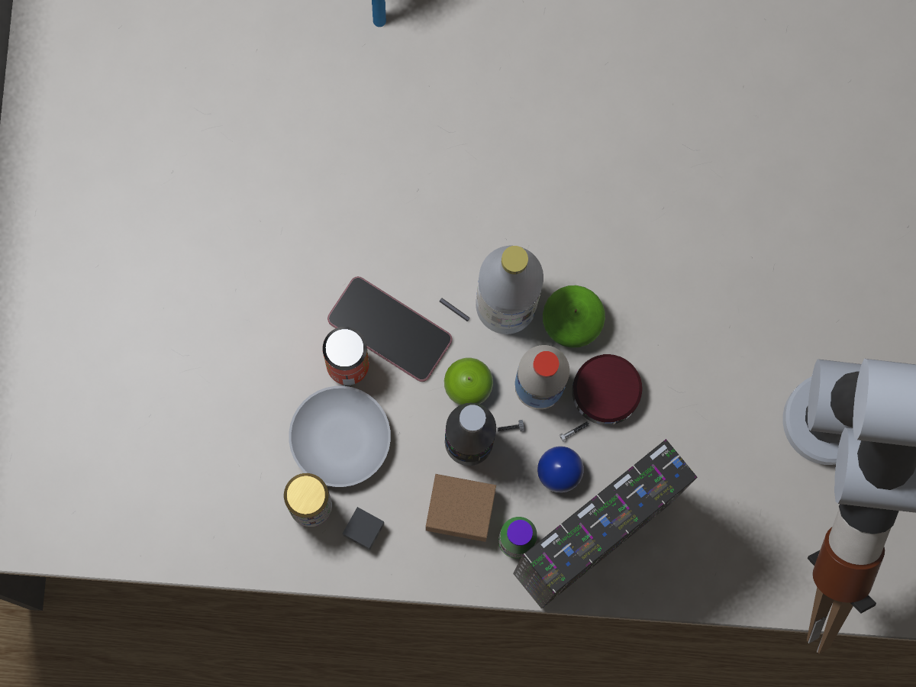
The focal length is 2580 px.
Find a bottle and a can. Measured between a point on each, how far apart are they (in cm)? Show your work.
Bottle: at (508, 289), depth ≈ 300.0 cm
Can: at (607, 389), depth ≈ 317.3 cm
Offset across the image ≈ 17.2 cm
Depth offset = 317.3 − 300.0 = 17.3 cm
Distance = √(offset across the image² + depth offset²) = √(17.2² + 17.3²) = 24.4 cm
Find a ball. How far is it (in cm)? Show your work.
Pixel: (560, 469)
Edges: (537, 469), (583, 469)
Apparent size = 583 − 537 = 46 px
Physical size ≈ 5.6 cm
Depth = focal length × physical size / apparent size = 2580 × 5.6 / 46 = 314.1 cm
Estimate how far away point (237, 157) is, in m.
3.25
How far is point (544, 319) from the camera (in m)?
3.17
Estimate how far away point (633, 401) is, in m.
3.17
